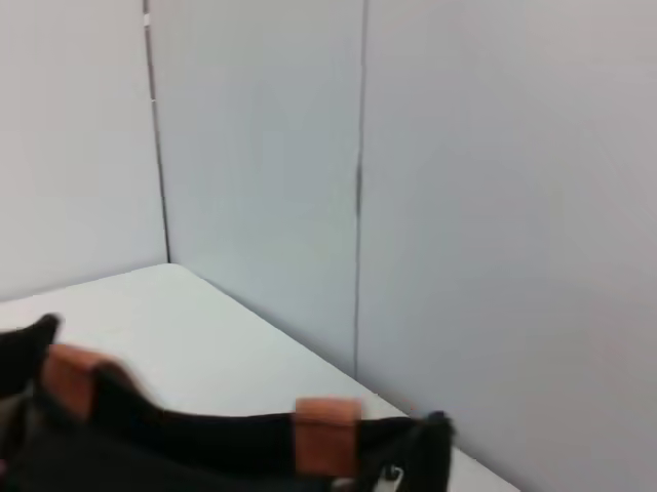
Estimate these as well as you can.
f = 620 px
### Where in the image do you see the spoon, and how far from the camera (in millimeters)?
Not in view

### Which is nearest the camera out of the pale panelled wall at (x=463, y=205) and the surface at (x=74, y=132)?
The pale panelled wall at (x=463, y=205)

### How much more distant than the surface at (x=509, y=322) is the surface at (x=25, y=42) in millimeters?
249 mm

